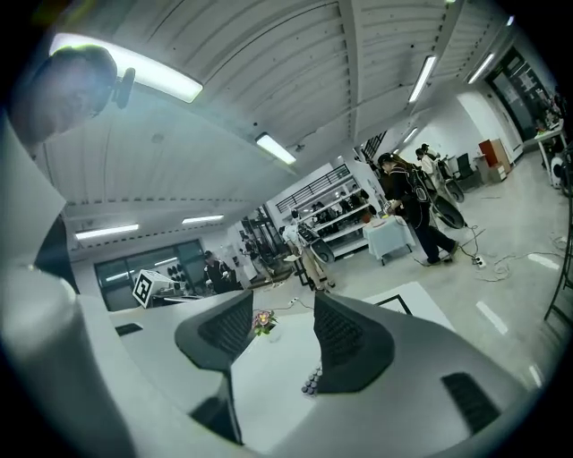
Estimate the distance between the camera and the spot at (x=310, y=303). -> 7.0 ft.
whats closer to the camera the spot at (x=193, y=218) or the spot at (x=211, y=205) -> The spot at (x=193, y=218).
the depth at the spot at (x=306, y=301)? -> 7.4 ft.
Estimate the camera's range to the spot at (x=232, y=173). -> 8.9 ft.
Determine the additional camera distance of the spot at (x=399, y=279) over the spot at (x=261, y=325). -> 3.1 ft.
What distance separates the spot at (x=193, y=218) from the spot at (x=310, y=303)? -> 10.2 ft.
